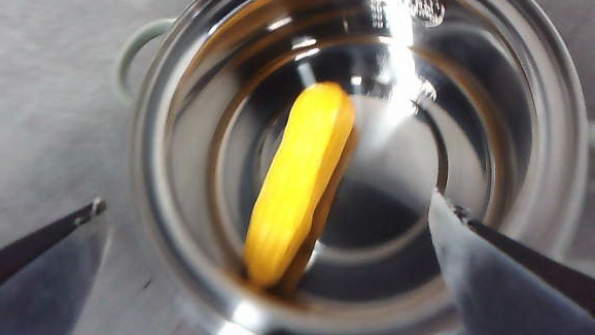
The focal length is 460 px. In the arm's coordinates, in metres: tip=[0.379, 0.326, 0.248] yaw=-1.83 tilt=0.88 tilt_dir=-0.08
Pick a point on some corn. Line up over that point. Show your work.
Corn: at (298, 181)
Spot straight below the gripper: (332, 301)
Gap right in the picture ≈ -0.014 m
Gap up in the picture ≈ 0.065 m
Picture right, in the arm's axes = (cos(yaw), sin(yaw)) = (cos(-1.83), sin(-1.83)) = (-0.256, -0.967)
Picture up, in the arm's axes = (-sin(yaw), cos(yaw)) = (0.967, -0.256)
Move = gap right × picture right + gap up × picture up = -0.014 × (-0.256, -0.967) + 0.065 × (0.967, -0.256) = (0.066, -0.003) m
New position = tip + move = (0.379, 0.326) + (0.066, -0.003) = (0.445, 0.323) m
Distance to move = √(0.066² + (-0.003)²) = 0.066 m
Already lined up (within 0.02 m)? 0.066 ≥ 0.02, so no
